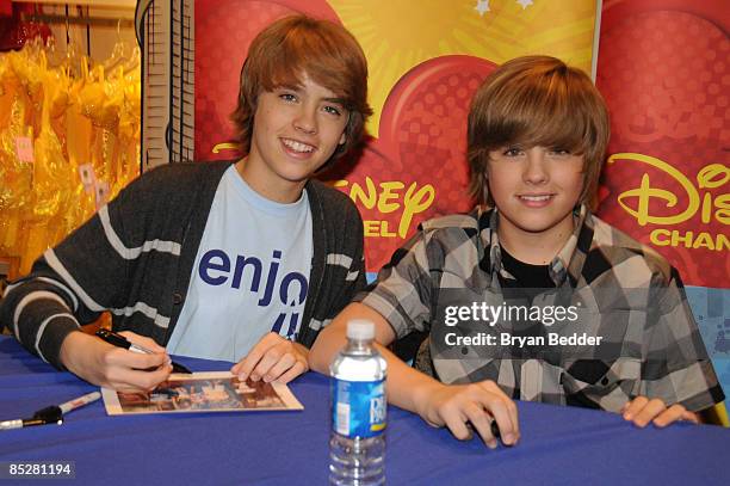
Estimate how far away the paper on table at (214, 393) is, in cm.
127.5
